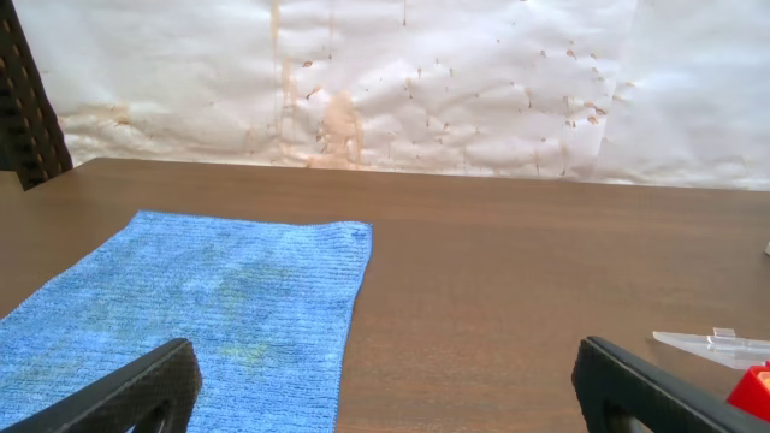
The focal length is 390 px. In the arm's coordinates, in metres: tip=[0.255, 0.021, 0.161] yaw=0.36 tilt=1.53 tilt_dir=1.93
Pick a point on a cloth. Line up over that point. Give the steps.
Cloth: at (182, 318)
Going straight down, the gripper lands: below the image
Error right in the image ≈ -0.176 m
Error up in the image ≈ 0.171 m
Image right, in the arm's axes = (cos(yaw), sin(yaw)) = (cos(0.36), sin(0.36)) = (0.936, 0.352)
Image up, in the arm's axes = (-sin(yaw), cos(yaw)) = (-0.352, 0.936)
Move = error right * image right + error up * image up = -0.176 * (0.936, 0.352) + 0.171 * (-0.352, 0.936) = (-0.225, 0.098) m
New position = tip + move = (0.255, 0.021) + (-0.225, 0.098) = (0.030, 0.119) m
Length of the move = sqrt((-0.225)^2 + 0.098^2) = 0.245 m
Lined up already (within 0.02 m)? 0.245 >= 0.02, so no
